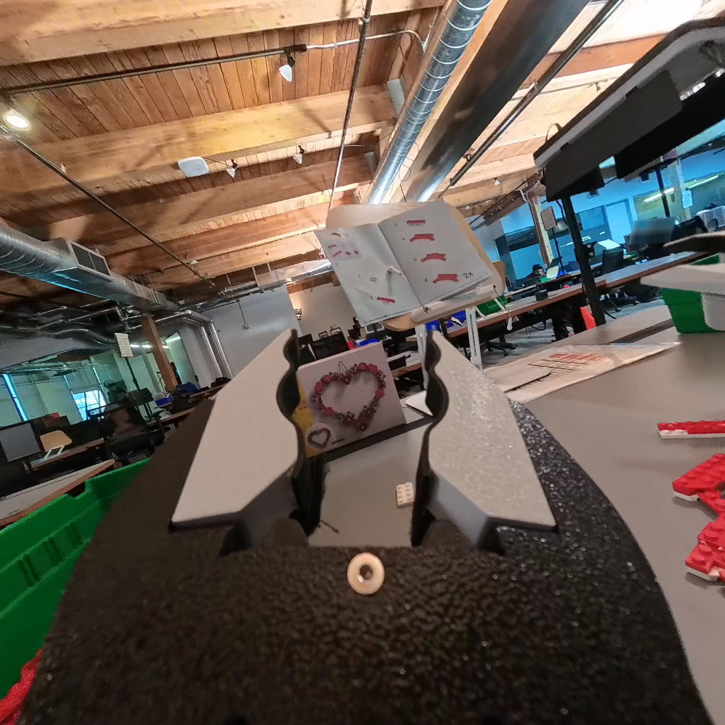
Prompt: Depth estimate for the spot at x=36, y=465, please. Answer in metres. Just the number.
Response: 3.11

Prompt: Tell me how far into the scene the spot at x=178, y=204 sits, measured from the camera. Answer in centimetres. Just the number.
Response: 406

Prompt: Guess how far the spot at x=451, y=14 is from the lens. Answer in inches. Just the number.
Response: 77

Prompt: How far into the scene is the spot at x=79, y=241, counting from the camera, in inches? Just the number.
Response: 156

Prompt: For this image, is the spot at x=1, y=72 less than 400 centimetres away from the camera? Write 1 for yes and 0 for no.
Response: 1

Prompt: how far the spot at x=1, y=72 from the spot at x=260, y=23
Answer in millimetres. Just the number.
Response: 1873

